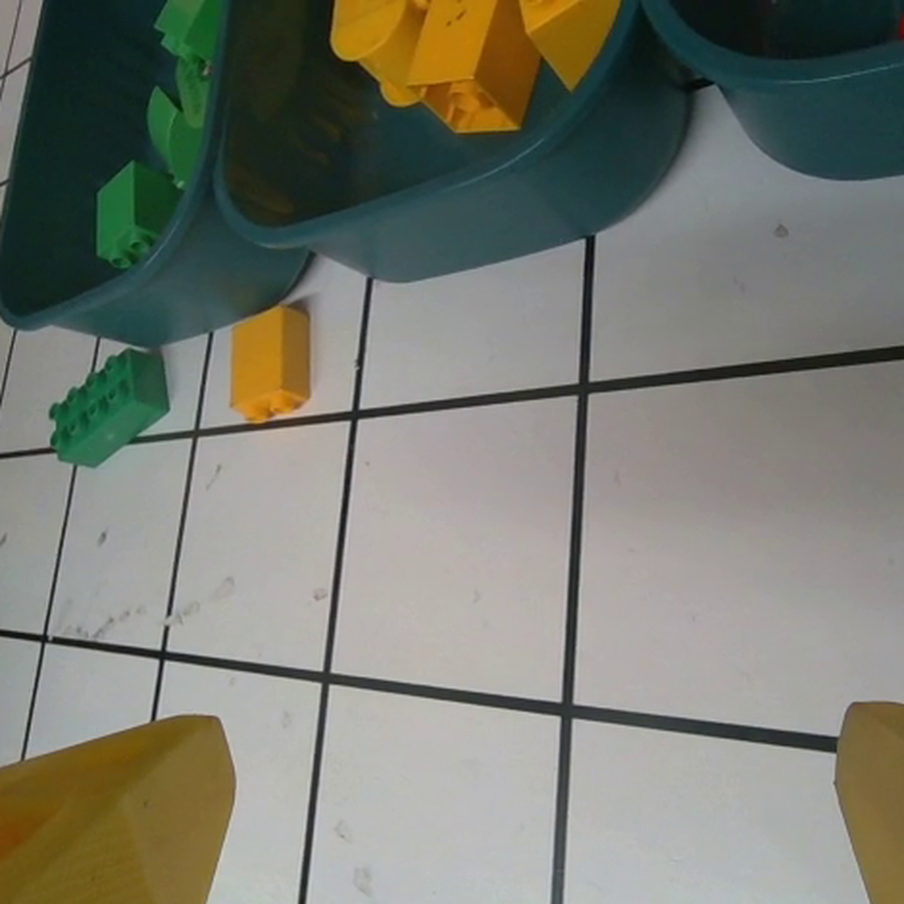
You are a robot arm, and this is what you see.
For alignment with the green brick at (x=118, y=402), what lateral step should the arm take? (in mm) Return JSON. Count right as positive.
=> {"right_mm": -187}
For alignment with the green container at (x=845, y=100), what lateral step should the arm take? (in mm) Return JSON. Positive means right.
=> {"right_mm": 69}
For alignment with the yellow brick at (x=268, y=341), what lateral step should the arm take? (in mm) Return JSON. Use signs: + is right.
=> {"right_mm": -104}
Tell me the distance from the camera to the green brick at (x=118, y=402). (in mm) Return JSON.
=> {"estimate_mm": 352}
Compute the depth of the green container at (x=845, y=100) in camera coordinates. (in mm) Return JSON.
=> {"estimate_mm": 162}
